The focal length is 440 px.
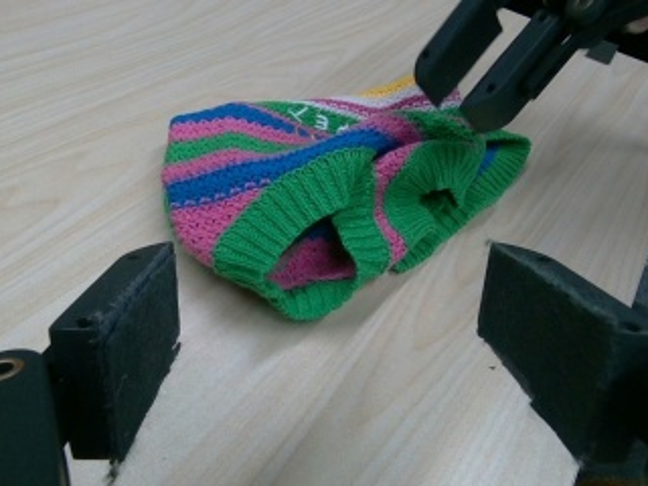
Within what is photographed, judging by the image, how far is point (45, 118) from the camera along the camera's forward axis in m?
0.232

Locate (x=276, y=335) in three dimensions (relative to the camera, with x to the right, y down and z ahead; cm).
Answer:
(-1.9, 3.6, 17.2)

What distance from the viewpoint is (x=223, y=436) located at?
14.5cm

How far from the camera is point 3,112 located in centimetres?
22.9

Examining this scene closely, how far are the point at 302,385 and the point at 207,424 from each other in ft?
0.119

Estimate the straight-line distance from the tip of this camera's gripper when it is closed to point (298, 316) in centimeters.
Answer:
6.4

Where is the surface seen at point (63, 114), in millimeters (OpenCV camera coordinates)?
(-148, -73, 237)

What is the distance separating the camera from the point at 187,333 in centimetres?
16.7

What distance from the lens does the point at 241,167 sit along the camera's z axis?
0.580ft

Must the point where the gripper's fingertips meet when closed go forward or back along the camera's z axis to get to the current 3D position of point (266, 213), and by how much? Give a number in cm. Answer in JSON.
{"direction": "forward", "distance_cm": 5.1}

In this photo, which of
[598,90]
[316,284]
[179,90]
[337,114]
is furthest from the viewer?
[598,90]

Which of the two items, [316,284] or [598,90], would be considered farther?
[598,90]

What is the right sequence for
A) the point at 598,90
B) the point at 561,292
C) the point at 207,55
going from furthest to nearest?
the point at 598,90 > the point at 207,55 > the point at 561,292

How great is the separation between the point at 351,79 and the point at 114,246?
20.3 cm

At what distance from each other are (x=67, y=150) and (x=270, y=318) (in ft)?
0.472

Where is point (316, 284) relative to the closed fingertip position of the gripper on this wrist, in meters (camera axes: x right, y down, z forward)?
(-0.005, 0.011, 0.069)

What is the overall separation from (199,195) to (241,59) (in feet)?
0.573

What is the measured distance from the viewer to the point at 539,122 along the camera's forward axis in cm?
31.2

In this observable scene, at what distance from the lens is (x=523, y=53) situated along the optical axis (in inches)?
5.85

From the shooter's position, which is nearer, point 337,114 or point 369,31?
point 337,114

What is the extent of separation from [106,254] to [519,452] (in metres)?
0.178

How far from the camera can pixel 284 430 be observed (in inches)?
5.88

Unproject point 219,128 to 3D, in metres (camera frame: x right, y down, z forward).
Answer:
(-0.049, -0.053, 0.201)

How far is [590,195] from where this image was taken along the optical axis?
267 mm

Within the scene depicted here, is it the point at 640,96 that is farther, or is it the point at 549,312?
the point at 640,96

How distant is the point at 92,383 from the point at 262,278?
97 mm

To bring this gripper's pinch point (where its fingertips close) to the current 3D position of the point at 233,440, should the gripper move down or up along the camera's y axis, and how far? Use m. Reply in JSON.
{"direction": "down", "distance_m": 0.060}
